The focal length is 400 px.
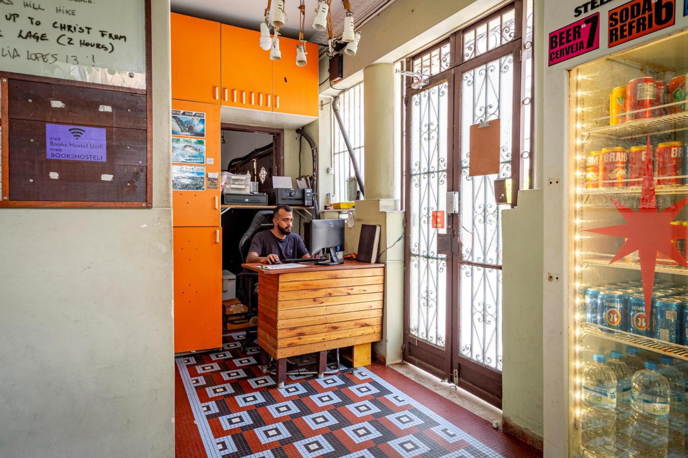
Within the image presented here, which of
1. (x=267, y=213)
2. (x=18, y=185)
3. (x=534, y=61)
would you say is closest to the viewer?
(x=18, y=185)

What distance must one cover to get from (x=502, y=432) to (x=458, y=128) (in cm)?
216

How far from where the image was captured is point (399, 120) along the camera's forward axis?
381 centimetres

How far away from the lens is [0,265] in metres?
1.58

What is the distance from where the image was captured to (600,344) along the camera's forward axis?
1.99m

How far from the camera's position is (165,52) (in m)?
1.80

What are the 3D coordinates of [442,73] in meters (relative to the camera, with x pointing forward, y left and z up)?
(3.29, -0.81, 1.28)

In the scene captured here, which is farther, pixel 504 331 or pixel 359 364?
pixel 359 364

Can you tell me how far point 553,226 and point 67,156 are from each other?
2.18m

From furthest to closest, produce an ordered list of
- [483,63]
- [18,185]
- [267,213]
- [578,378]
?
1. [267,213]
2. [483,63]
3. [578,378]
4. [18,185]

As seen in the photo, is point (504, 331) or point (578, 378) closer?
point (578, 378)

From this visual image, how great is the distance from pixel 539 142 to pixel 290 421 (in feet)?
7.72

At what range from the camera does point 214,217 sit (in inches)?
158

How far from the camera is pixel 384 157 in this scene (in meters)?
3.74

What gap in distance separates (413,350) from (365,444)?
1.35 meters

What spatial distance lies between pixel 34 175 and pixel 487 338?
2.81 meters

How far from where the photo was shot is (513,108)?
2.66 metres

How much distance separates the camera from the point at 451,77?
10.4 feet

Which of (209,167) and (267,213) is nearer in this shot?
(209,167)

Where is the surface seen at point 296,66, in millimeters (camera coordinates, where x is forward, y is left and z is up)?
(4500, 530, 1835)

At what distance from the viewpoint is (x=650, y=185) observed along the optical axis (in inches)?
66.8

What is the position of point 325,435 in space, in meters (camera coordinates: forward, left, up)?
(2.49, 0.12, -1.29)

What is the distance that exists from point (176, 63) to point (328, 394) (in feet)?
10.9
